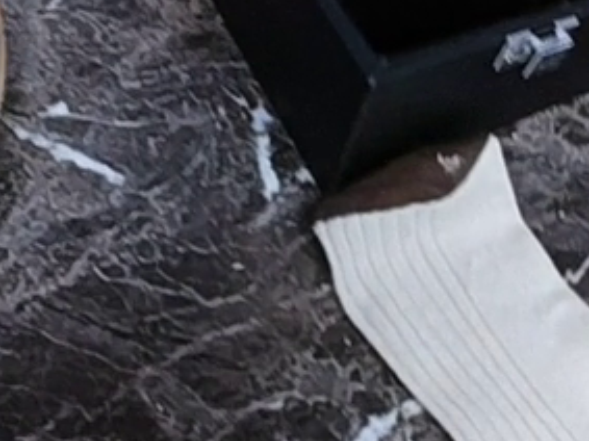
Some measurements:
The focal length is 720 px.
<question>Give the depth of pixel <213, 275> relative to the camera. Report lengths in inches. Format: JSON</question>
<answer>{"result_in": 9.6}</answer>
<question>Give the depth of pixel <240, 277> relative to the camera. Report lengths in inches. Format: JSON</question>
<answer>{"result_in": 9.7}</answer>
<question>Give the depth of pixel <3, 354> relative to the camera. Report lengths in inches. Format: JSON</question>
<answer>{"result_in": 8.9}</answer>
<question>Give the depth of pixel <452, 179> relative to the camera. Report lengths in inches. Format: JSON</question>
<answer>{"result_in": 9.5}</answer>
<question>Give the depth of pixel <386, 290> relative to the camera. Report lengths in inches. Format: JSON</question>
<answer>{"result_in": 9.6}</answer>
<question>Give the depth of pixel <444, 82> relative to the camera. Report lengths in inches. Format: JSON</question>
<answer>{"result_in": 8.4}</answer>
